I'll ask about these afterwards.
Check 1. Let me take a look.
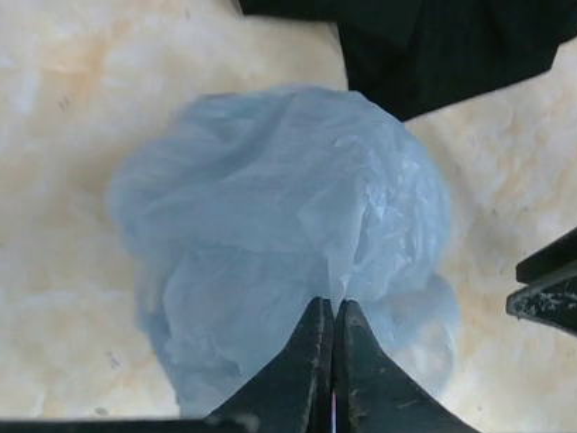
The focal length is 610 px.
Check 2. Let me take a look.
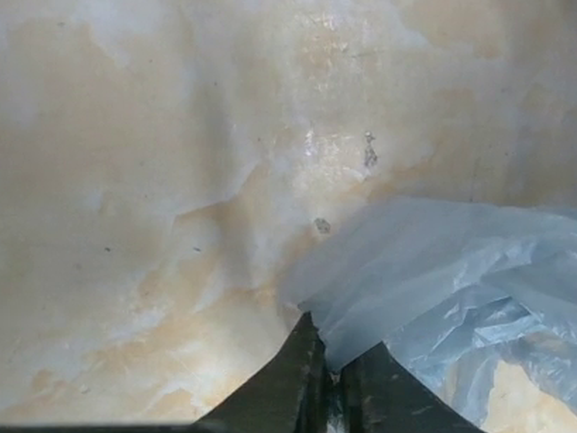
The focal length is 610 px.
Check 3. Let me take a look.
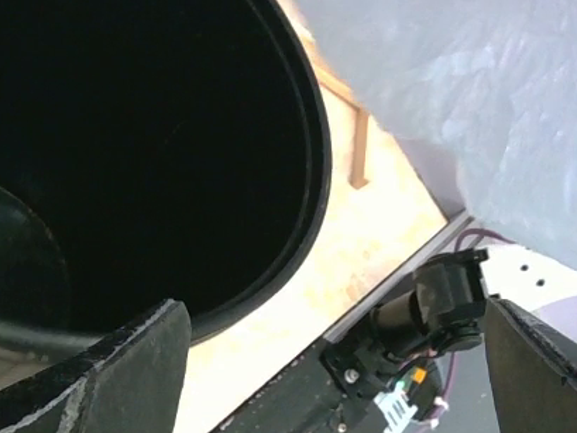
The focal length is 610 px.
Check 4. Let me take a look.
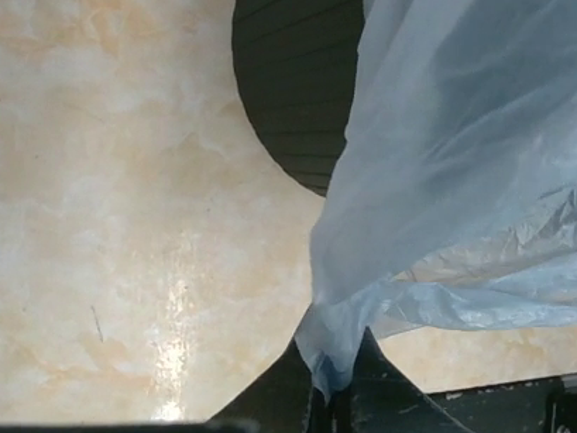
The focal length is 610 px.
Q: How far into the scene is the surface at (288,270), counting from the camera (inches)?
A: 14.6 inches
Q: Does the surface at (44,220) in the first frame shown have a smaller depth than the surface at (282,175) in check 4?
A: yes
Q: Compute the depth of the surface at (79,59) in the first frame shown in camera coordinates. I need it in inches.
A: 13.1 inches
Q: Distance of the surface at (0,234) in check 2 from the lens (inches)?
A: 6.0 inches
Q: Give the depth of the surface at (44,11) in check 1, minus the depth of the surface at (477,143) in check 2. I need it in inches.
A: 5.6 inches
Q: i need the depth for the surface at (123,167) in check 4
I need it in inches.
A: 12.4 inches
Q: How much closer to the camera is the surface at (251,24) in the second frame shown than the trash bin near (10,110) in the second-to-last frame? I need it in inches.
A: 10.5 inches
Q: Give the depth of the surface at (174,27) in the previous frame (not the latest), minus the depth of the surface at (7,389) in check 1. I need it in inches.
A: 2.1 inches
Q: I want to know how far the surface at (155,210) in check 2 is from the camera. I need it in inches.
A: 6.4 inches
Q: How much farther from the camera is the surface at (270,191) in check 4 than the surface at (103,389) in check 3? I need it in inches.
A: 10.4 inches
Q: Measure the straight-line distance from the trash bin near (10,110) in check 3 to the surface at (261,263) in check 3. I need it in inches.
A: 9.7 inches
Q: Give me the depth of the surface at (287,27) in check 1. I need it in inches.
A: 14.9 inches
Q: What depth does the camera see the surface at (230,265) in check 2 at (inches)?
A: 6.8 inches
